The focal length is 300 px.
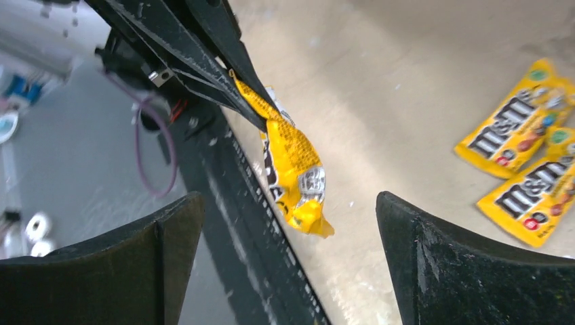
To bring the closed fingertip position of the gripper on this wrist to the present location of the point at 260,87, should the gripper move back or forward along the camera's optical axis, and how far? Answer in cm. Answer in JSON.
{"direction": "forward", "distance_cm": 3.1}

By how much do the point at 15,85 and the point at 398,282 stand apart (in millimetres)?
888

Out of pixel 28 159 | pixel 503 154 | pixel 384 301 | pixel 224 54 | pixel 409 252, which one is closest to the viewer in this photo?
pixel 409 252

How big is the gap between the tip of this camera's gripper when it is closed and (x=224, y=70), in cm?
8.6

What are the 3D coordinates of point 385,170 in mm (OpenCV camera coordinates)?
(115, 4, 368)

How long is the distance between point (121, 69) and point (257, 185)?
243 millimetres

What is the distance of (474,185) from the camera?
12.91 inches

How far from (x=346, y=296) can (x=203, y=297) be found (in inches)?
8.00

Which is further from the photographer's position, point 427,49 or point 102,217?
point 102,217

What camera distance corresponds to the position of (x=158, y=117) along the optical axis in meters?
0.526

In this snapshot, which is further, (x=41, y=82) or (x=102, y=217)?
(x=41, y=82)

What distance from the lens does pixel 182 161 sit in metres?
0.484

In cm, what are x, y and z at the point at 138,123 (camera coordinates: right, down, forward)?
(-28.6, -8.1, 54.1)

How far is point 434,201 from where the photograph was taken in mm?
340

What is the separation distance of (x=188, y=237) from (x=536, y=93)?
14.58 inches

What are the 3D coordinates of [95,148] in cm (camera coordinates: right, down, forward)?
(-38.7, -3.7, 57.3)

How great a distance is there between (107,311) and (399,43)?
428mm

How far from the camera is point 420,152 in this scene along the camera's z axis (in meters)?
0.357

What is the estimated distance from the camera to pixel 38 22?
0.352 m

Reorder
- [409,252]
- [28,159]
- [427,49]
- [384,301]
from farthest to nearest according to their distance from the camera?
[28,159] → [427,49] → [384,301] → [409,252]

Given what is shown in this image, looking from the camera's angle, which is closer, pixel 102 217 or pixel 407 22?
pixel 407 22

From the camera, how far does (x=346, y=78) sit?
16.33 inches

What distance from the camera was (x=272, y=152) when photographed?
18.4 cm

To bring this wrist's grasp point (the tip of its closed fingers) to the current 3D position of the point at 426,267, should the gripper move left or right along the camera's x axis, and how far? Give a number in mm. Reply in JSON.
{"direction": "right", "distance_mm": 45}

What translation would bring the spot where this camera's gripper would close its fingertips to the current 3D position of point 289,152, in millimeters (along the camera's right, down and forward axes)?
(-1, -24, 30)

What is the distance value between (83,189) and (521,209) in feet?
2.250

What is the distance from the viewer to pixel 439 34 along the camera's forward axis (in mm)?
378
